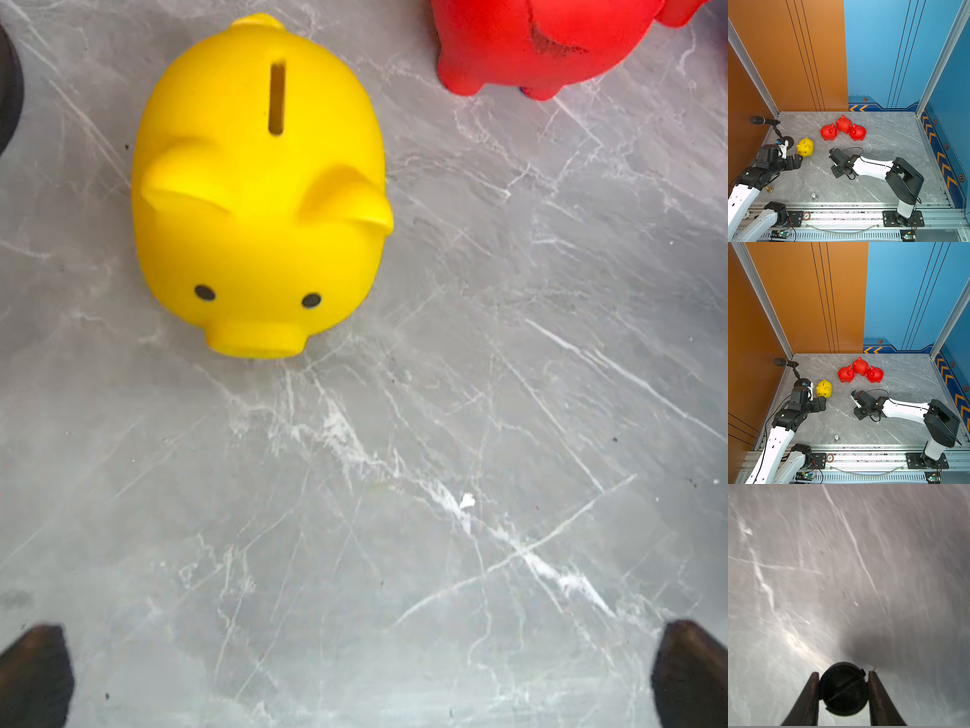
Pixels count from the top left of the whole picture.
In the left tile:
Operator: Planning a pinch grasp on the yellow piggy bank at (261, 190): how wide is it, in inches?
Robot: Roughly 3.4 inches.
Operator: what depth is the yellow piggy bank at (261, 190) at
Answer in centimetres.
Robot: Roughly 19.5 centimetres.
